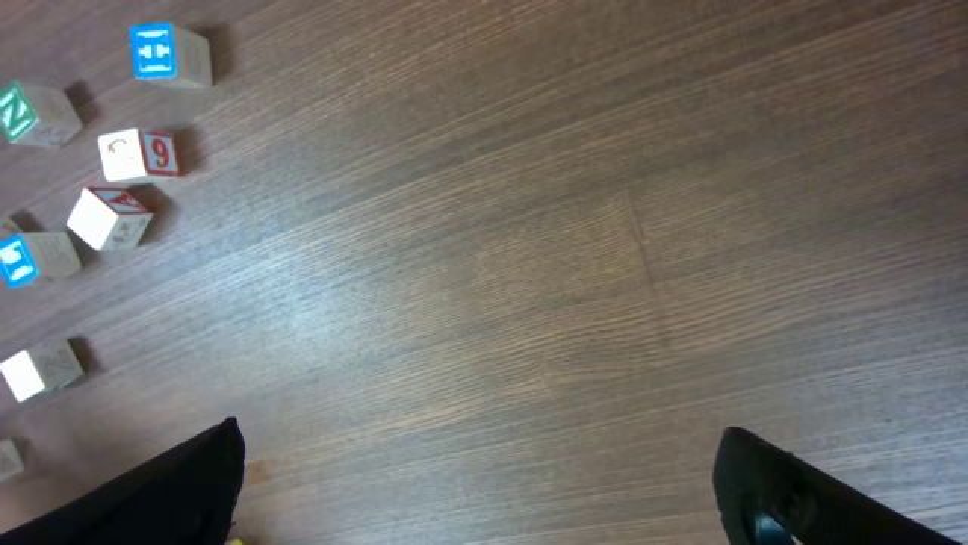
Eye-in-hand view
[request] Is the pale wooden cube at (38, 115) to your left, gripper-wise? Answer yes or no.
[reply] Yes
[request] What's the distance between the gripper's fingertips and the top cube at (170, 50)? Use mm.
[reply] 311 mm
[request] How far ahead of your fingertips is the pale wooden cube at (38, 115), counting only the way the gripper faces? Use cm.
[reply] 25.2 cm
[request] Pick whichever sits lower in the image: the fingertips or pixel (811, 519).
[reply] Pixel (811, 519)
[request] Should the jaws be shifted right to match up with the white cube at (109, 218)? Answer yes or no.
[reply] No
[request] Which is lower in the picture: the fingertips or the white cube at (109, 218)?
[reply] The fingertips
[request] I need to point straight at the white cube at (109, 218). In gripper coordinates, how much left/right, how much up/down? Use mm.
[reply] 238 mm to the left and 27 mm down
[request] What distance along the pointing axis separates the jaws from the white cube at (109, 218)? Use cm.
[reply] 22.3 cm
